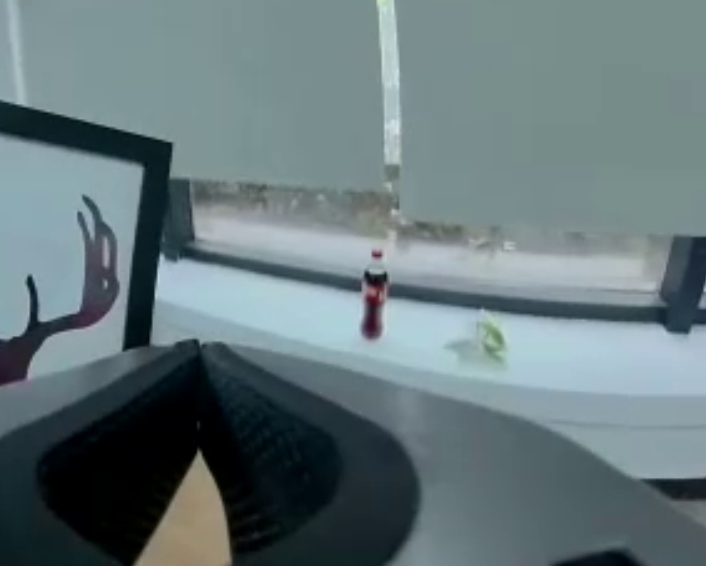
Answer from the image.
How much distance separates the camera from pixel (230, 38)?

99.7 cm

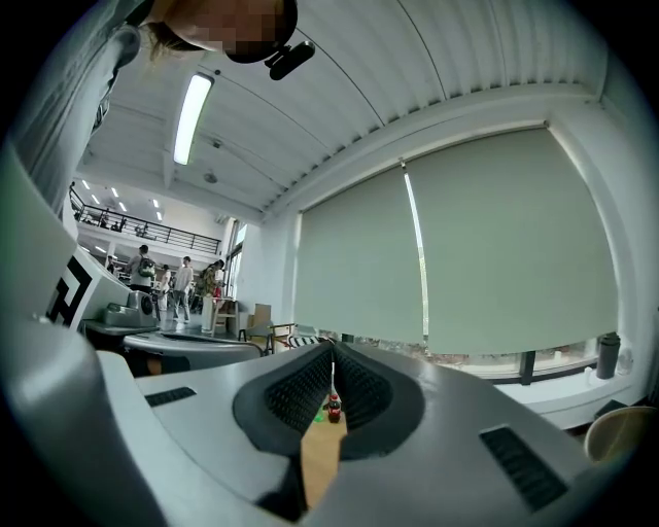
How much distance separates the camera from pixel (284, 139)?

174.3 cm

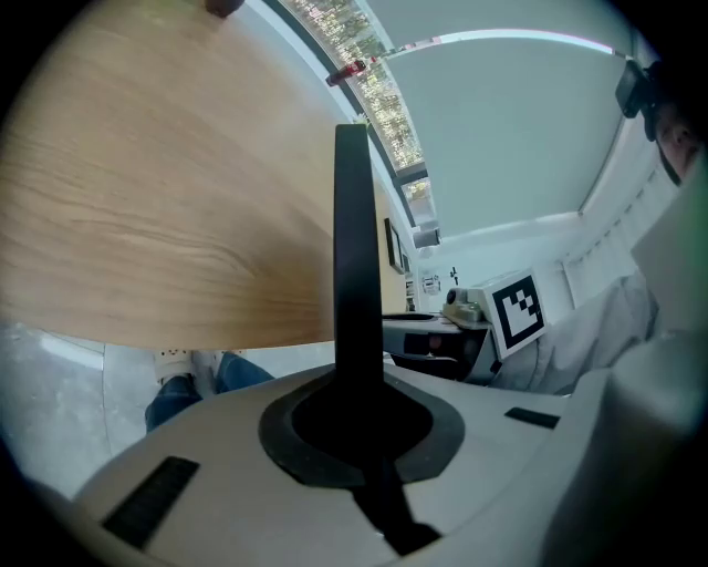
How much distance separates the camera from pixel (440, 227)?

178.8 cm

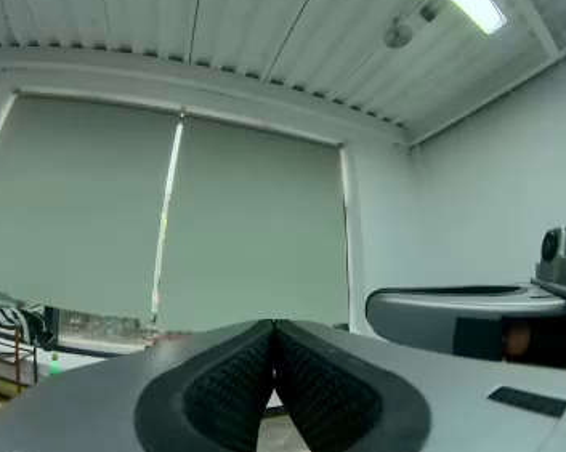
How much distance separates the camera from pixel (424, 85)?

234.6 cm

